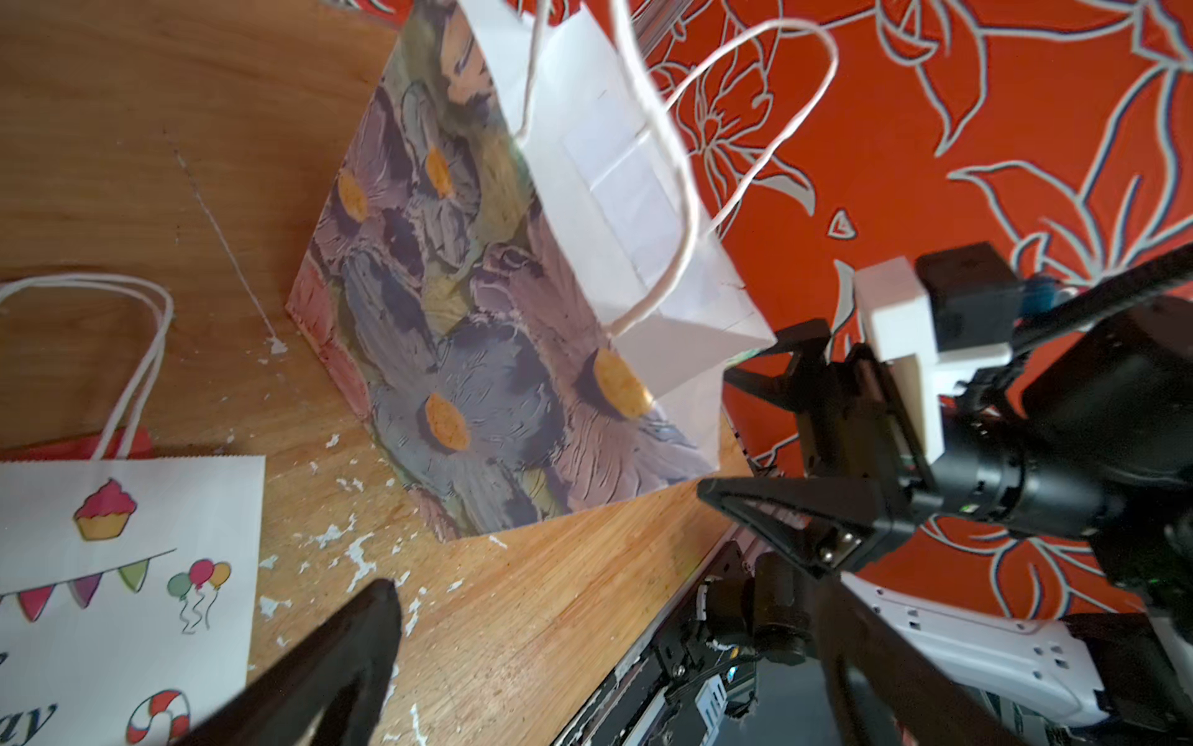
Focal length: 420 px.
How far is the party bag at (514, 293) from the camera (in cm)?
16.3
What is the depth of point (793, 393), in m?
0.284
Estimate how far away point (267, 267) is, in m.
0.320
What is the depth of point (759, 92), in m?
0.643
